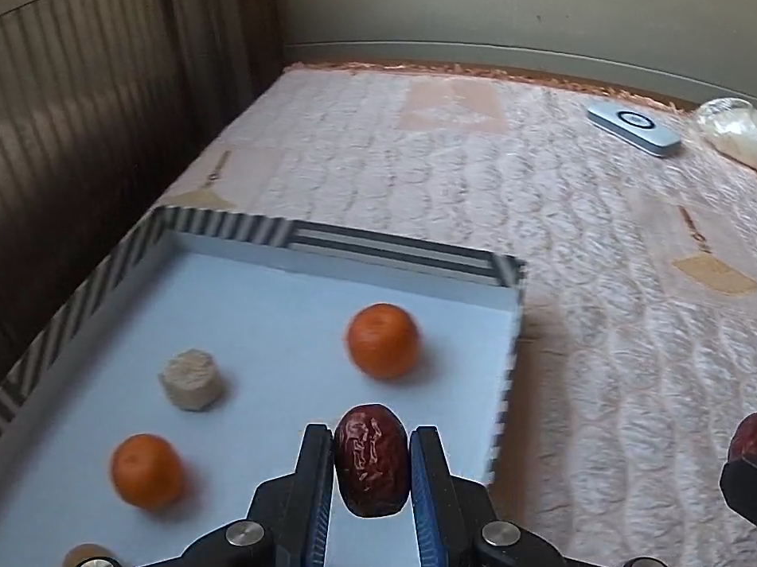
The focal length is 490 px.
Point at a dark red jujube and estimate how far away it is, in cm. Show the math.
Location: (372, 460)
Edge pixels: (366, 405), (378, 517)
Size in the image = sqrt((378 - 366)**2 + (517 - 405)**2) = 113 px
True size ~ 2.8 cm
Depth = focal length * true size / size in the image = 490 * 2.8 / 113 = 12.1 cm
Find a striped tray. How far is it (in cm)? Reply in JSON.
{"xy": [1, 410], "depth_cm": 19.0}
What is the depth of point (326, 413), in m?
0.220
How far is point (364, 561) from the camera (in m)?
0.172
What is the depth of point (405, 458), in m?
0.117
